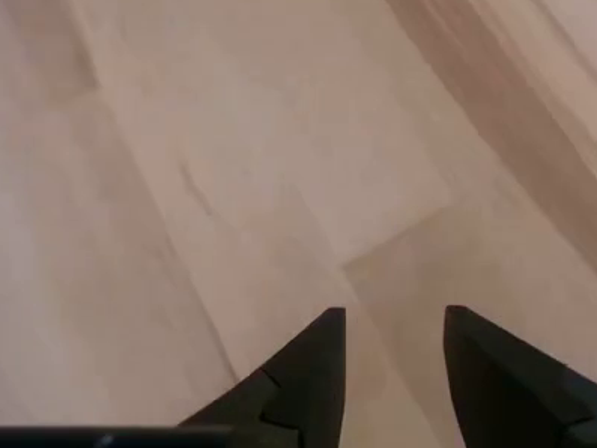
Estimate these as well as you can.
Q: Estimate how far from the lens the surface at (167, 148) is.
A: 18.1 cm
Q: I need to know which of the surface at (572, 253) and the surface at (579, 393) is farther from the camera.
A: the surface at (572, 253)
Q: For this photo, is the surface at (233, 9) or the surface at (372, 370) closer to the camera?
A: the surface at (372, 370)
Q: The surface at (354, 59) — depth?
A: 18.0 cm
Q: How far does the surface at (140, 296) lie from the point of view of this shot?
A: 16.8 cm
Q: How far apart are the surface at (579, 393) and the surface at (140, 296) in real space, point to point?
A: 14.0 cm
